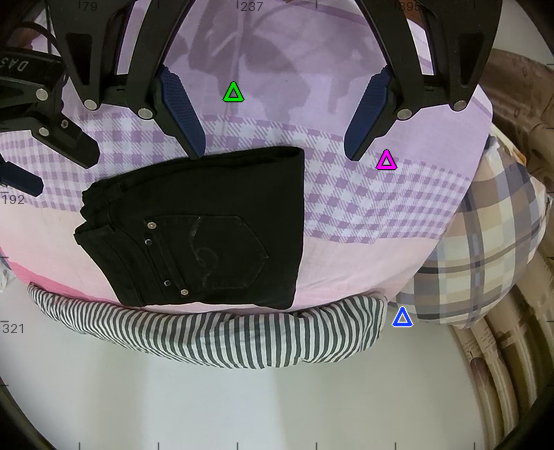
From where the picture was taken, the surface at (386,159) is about 21.1cm away.
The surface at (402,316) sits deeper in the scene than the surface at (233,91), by 43.3cm.
